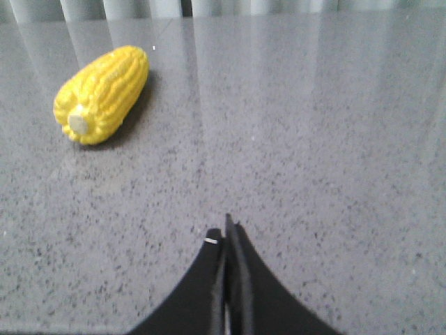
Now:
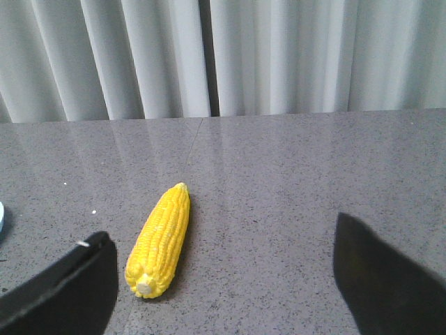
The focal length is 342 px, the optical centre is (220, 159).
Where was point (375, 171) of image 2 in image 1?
[369, 49]
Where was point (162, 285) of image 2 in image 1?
[103, 122]
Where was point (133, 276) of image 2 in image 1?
[63, 108]
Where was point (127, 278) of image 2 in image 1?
[56, 113]
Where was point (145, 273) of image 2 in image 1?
[79, 104]
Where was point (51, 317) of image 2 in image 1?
on the gripper
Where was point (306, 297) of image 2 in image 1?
[287, 141]
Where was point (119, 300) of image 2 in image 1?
[50, 150]
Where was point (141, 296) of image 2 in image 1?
[77, 139]
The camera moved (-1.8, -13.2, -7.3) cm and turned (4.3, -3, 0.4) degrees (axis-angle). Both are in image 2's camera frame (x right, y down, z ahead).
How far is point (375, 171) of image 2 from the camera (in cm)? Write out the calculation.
In image 1: (369, 49)
Lens distortion: small
With the camera's turn undone = (369, 49) rotated by (-4.3, 3, -0.4) degrees = (387, 73)
Parallax in y = 73 - 171 = -98 px
Pixels from centre = 73 - 159 = -86 px
Depth = (focal length × move down - pixels from centre × move ahead) / parallax = (342 × (-13.2) - (-86) × (-7.3)) / (-98) = (-4514.4 - 627.8) / (-98) = -5142.2 / (-98) = 52.5 cm
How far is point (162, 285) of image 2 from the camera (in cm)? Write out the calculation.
In image 1: (103, 122)
Lens distortion: small
With the camera's turn undone = (103, 122) rotated by (-4.3, 3, -0.4) degrees = (123, 149)
Parallax in y = 149 - 285 = -136 px
Pixels from centre = 149 - 159 = -10 px
Depth = (focal length × move down - pixels from centre × move ahead) / parallax = (342 × (-13.2) - (-10) × (-7.3)) / (-136) = (-4514.4 - 73) / (-136) = -4587.4 / (-136) = 33.7 cm
